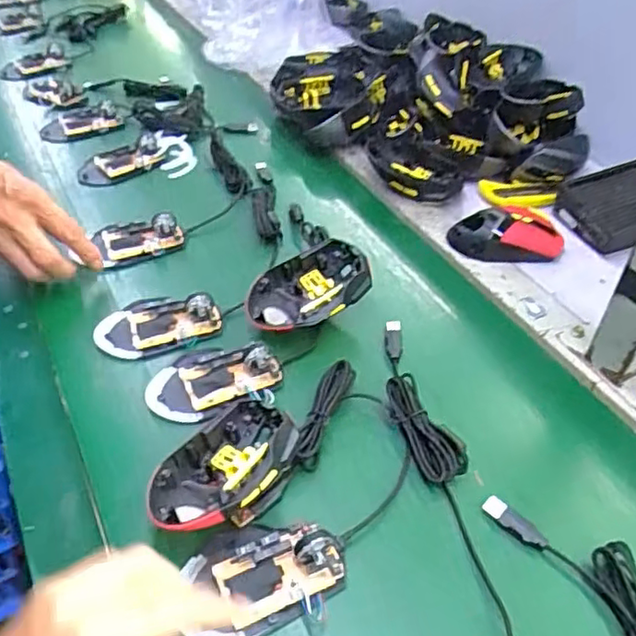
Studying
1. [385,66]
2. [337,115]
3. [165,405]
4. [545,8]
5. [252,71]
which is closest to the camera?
[165,405]

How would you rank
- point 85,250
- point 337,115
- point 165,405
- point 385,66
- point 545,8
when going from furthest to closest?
point 545,8, point 385,66, point 337,115, point 85,250, point 165,405

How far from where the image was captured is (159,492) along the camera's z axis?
0.429 meters

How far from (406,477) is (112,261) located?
37.3 centimetres

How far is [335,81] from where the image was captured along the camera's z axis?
0.826 metres

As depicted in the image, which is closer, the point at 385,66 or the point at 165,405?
the point at 165,405

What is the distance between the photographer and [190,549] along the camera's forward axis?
42.6 centimetres

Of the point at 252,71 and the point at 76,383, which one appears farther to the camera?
the point at 252,71

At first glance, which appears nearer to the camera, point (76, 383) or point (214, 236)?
point (76, 383)

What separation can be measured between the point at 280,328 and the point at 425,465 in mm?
175

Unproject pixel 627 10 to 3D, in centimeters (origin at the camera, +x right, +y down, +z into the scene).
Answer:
(71.3, -70.9, 146.8)

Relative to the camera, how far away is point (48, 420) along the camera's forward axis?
0.509 m

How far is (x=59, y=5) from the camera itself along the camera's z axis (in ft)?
3.778

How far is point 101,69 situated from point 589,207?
73.7 cm

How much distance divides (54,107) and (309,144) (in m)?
0.382

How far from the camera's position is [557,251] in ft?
2.159

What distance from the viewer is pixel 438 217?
71.2 cm

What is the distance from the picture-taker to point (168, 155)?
0.787 m

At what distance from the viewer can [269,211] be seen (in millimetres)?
704

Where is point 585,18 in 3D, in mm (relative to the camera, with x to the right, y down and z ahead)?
(624, -697, 1482)

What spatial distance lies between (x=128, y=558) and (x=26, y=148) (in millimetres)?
647

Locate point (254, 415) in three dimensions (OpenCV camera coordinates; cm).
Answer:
(-4.8, 7.4, 48.0)

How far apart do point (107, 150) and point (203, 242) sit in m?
0.231
